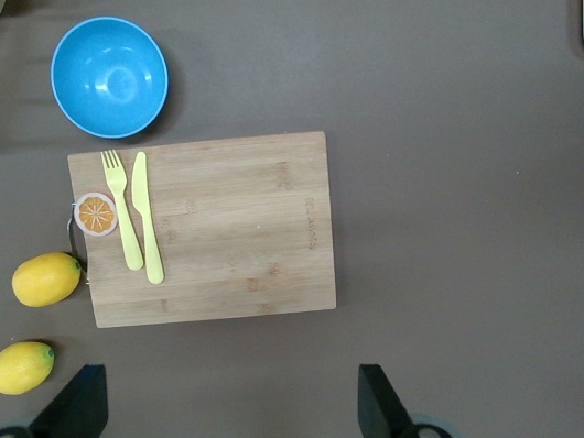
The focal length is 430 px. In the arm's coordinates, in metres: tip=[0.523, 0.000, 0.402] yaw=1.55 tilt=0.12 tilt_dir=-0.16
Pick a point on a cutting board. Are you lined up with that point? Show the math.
Cutting board: pixel (240, 205)
Spot straight below the gripper: (257, 198)
Offset right in the picture ≈ -0.022 m
Offset up in the picture ≈ -0.009 m
Picture right, in the arm's axes = (cos(yaw), sin(yaw)) = (cos(1.55), sin(1.55)) = (0.021, 1.000)
Picture up, in the arm's axes = (-sin(yaw), cos(yaw)) = (-1.000, 0.021)
Move = offset right × picture right + offset up × picture up = -0.022 × (0.021, 1.000) + (-0.009) × (-1.000, 0.021) = (0.009, -0.022) m
Target = tip + move = (0.523, 0.000) + (0.009, -0.022) = (0.532, -0.022) m
Distance to move = √(0.009² + (-0.022)²) = 0.024 m
Lined up (within 0.02 m)? 0.024 ≥ 0.02, so no
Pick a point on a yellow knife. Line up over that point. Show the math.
Yellow knife: pixel (140, 183)
Spot straight below the gripper: (257, 198)
Offset right in the picture ≈ -0.149 m
Offset up in the picture ≈ 0.022 m
Picture right, in the arm's axes = (cos(yaw), sin(yaw)) = (cos(1.55), sin(1.55)) = (0.021, 1.000)
Picture up, in the arm's axes = (-sin(yaw), cos(yaw)) = (-1.000, 0.021)
Move = offset right × picture right + offset up × picture up = -0.149 × (0.021, 1.000) + 0.022 × (-1.000, 0.021) = (-0.025, -0.149) m
Target = tip + move = (0.523, 0.000) + (-0.025, -0.149) = (0.498, -0.149) m
Distance to move = √((-0.025)² + (-0.149)²) = 0.151 m
Already lined up (within 0.02 m)? 0.151 ≥ 0.02, so no
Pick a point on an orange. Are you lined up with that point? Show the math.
Orange: pixel (94, 212)
Spot straight below the gripper: (257, 198)
Offset right in the picture ≈ -0.213 m
Offset up in the picture ≈ -0.015 m
Picture right, in the arm's axes = (cos(yaw), sin(yaw)) = (cos(1.55), sin(1.55)) = (0.021, 1.000)
Picture up, in the arm's axes = (-sin(yaw), cos(yaw)) = (-1.000, 0.021)
Move = offset right × picture right + offset up × picture up = -0.213 × (0.021, 1.000) + (-0.015) × (-1.000, 0.021) = (0.011, -0.213) m
Target = tip + move = (0.523, 0.000) + (0.011, -0.213) = (0.534, -0.213) m
Distance to move = √(0.011² + (-0.213)²) = 0.213 m
Lined up (within 0.02 m)? 0.213 ≥ 0.02, so no
